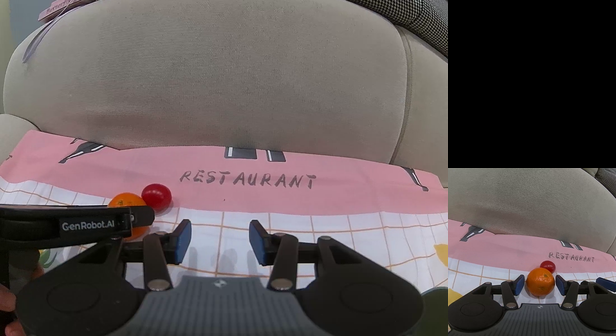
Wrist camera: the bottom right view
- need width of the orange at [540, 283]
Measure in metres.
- Around 0.044 meters.
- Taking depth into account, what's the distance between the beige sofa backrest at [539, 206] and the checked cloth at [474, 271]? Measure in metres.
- Around 0.208 meters.
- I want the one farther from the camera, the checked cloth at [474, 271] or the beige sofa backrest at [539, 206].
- The beige sofa backrest.
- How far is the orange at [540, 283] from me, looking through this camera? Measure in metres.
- Around 0.133 meters.
